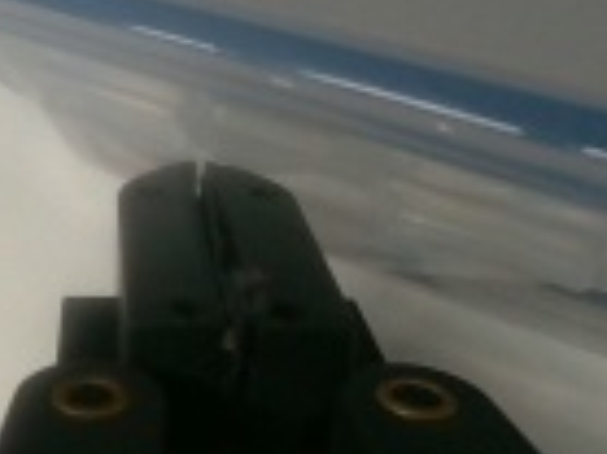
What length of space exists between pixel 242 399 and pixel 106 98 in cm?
5.0

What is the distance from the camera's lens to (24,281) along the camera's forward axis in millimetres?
144

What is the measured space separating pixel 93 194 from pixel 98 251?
1.1 centimetres

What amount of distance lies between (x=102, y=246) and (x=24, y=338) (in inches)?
0.74

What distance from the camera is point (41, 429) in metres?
0.068

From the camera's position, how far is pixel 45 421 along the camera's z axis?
6.9 cm

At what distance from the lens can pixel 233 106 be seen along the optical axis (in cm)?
9.5

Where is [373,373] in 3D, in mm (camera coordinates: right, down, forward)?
(5, 12, 81)

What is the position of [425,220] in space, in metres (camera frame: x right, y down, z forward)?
(0.013, -0.001, 0.113)

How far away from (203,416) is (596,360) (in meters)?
0.064

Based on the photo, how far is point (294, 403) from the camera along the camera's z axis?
0.082 m

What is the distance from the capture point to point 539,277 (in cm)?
12.5

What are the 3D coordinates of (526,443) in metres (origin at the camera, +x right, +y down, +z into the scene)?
(0.016, 0.016, 0.074)

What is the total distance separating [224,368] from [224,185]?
0.030 metres

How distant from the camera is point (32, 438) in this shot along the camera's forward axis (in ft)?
0.221

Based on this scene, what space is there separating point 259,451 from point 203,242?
22 mm

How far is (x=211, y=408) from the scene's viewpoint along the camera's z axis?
0.081m

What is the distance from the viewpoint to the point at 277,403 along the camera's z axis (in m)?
0.082
